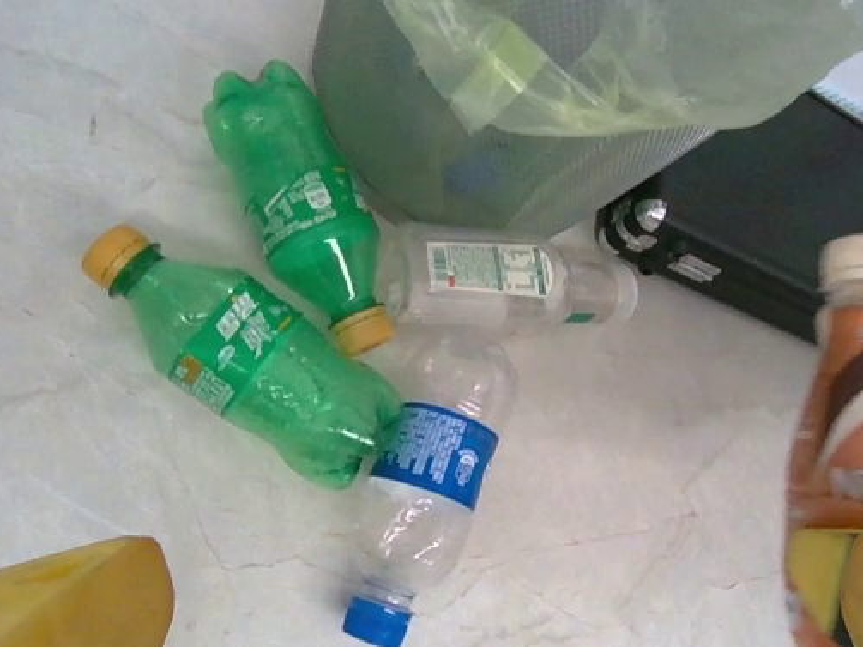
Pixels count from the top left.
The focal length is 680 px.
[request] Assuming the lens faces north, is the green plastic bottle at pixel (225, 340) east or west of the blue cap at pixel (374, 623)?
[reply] west
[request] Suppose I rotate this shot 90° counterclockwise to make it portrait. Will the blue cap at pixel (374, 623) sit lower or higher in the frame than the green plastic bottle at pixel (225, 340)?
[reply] higher
